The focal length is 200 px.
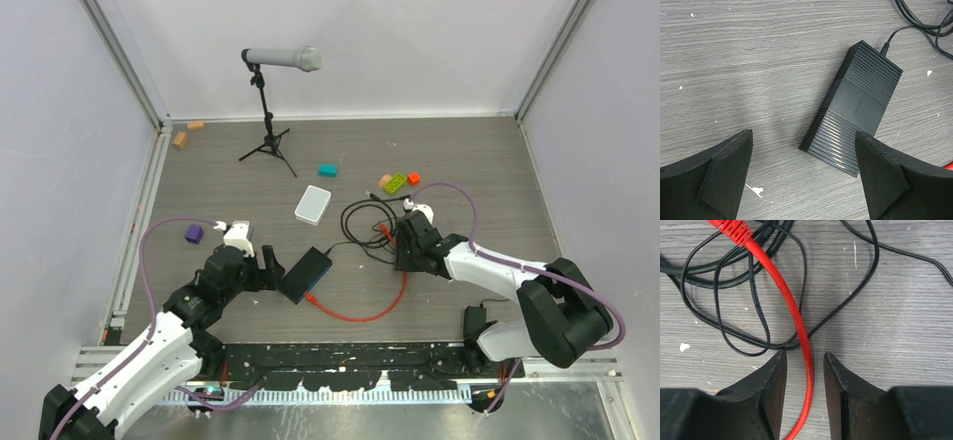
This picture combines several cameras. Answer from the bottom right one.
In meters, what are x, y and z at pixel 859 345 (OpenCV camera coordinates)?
(0.039, 0.012, 0.145)

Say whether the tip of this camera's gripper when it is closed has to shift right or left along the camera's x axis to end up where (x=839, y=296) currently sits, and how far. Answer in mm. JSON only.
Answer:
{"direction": "right", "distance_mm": 24}

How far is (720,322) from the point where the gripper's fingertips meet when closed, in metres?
0.069

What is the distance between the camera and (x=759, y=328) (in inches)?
5.97

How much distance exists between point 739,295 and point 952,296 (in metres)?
0.146

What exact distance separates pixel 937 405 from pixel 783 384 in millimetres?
104

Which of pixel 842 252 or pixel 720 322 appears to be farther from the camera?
pixel 720 322

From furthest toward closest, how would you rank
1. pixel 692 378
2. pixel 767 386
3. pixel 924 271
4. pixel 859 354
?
pixel 692 378 > pixel 859 354 > pixel 924 271 > pixel 767 386

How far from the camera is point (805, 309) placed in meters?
0.142

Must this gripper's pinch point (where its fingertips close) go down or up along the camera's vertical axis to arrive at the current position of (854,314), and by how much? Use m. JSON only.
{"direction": "up", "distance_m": 0.031}

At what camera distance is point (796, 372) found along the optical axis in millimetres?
159

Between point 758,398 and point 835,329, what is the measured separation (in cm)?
8.9

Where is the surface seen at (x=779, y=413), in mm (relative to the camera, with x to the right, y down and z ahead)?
(-16, 48, 114)

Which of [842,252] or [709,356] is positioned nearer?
[842,252]

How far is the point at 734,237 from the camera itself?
4.24 inches

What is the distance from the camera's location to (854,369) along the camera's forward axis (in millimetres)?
152

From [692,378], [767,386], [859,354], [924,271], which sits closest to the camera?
[767,386]

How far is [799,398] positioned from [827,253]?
0.379 ft

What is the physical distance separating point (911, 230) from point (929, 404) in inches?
4.74

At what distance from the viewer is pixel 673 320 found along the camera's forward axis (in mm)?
160

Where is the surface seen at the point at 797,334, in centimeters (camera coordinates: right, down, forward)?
(-0.7, 0.4, 14.9)

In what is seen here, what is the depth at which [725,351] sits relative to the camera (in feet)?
0.532

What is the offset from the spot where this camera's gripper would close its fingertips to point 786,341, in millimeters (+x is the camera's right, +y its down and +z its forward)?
(-14, -11, 3)

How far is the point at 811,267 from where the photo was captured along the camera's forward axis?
0.436ft

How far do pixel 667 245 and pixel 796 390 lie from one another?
0.145 m

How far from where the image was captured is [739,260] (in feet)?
0.449

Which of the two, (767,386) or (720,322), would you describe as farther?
(720,322)
